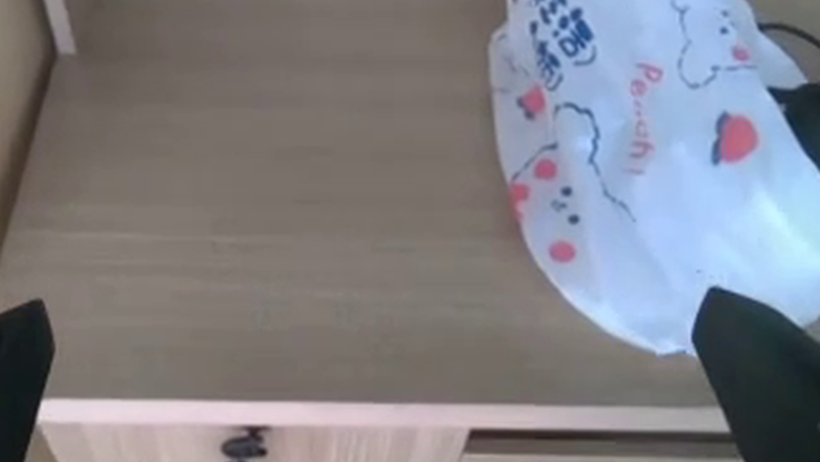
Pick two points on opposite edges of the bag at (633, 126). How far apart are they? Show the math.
Real size ≈ 15.7 cm
Opposite edges: (511, 194), (754, 61)
Apparent size = √((754 − 511)² + (194 − 61)²) = 277 px
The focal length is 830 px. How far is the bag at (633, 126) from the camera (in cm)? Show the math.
Distance from the camera = focal length × real size / apparent size = 830 × 15.7 / 277 = 47.0 cm
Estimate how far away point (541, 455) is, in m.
0.581
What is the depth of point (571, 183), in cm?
51.9
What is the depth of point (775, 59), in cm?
57.0
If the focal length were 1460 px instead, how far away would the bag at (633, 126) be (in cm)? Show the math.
Distance from the camera = focal length × real size / apparent size = 1460 × 15.7 / 277 = 82.8 cm
